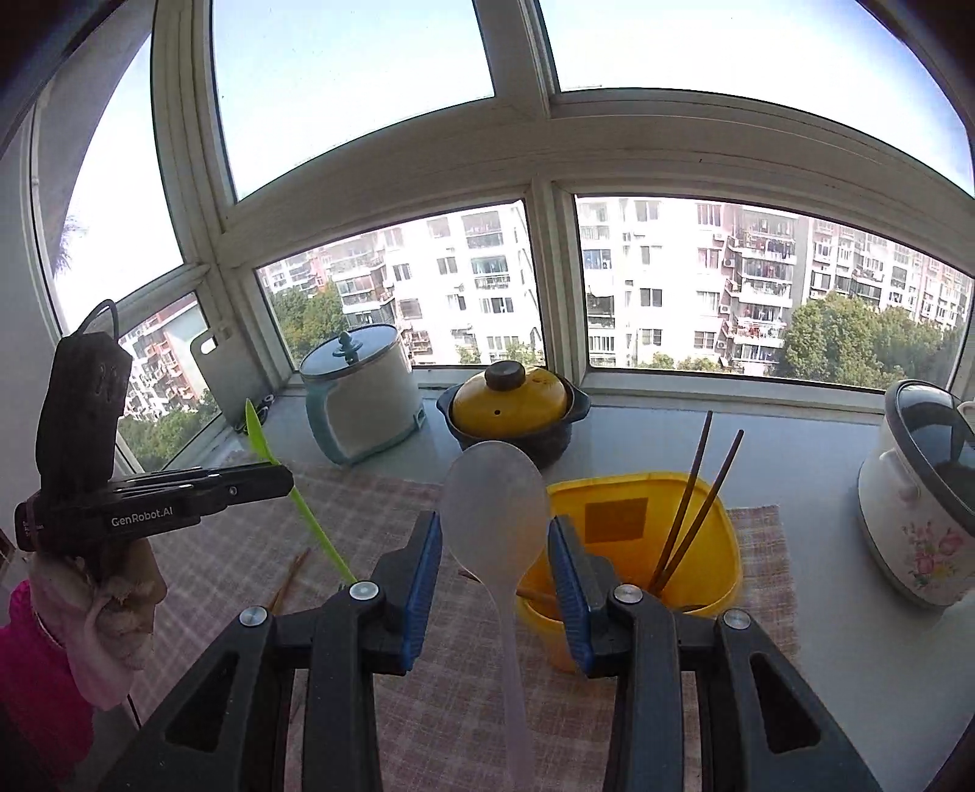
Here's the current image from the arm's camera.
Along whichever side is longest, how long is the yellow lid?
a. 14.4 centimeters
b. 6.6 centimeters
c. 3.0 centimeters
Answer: a. 14.4 centimeters
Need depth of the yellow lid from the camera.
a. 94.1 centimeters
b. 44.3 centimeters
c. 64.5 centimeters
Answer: b. 44.3 centimeters
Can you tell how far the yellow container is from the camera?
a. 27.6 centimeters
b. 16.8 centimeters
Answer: a. 27.6 centimeters
